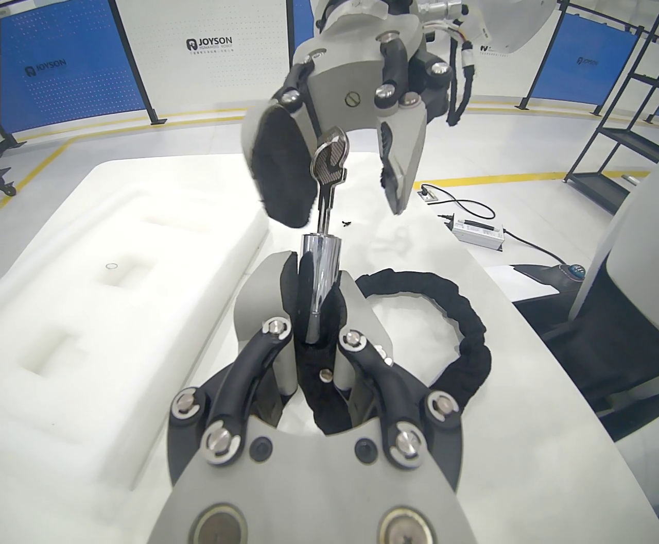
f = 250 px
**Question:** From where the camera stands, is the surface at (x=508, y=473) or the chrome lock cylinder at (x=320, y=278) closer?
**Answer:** The chrome lock cylinder at (x=320, y=278).

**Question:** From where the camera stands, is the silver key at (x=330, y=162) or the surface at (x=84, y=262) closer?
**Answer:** The silver key at (x=330, y=162).

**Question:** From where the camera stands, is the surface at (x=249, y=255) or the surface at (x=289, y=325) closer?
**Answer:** The surface at (x=289, y=325).

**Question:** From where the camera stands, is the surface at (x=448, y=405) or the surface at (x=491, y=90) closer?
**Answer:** The surface at (x=448, y=405).

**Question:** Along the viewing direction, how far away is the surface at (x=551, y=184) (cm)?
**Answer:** 178.7 cm.

